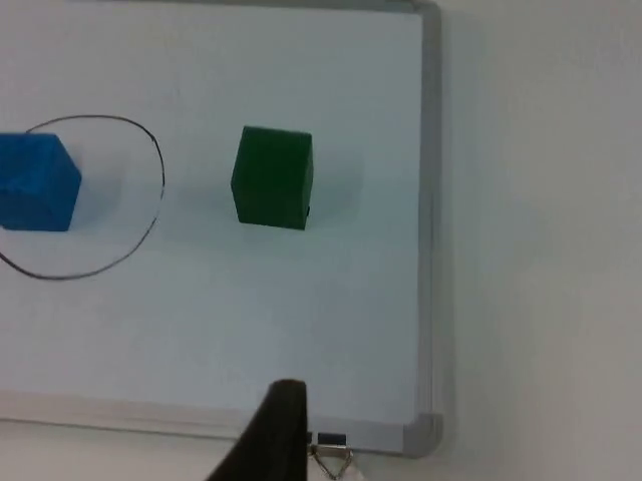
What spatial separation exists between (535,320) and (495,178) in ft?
0.379

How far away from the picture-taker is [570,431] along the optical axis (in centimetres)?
37.8

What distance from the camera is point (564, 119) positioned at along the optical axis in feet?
1.601

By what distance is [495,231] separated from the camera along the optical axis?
1.456 ft

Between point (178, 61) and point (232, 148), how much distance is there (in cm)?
10.8

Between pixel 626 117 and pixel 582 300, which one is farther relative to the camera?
pixel 626 117

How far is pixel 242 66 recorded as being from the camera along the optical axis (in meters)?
0.524

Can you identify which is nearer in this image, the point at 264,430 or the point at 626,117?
the point at 264,430

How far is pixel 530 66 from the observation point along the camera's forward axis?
20.30 inches

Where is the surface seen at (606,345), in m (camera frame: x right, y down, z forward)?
(0.186, 0.057, 0.402)

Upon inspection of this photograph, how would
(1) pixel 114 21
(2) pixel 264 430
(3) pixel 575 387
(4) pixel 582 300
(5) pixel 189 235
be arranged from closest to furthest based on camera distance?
(2) pixel 264 430, (3) pixel 575 387, (4) pixel 582 300, (5) pixel 189 235, (1) pixel 114 21

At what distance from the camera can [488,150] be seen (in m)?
0.477

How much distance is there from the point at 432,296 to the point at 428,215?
64 mm

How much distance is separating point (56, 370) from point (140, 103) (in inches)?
9.00

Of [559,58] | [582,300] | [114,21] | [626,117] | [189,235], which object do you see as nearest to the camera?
[582,300]

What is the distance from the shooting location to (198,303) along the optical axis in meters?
0.423

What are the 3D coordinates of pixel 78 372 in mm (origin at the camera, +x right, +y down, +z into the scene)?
(-158, 75, 404)

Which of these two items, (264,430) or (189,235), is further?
(189,235)

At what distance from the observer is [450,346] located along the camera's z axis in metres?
0.404

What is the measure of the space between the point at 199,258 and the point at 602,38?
1.273 ft

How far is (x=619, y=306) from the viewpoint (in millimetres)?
414

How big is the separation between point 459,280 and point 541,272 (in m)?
0.056

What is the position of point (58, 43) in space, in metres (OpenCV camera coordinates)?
(-0.232, -0.190, 0.547)
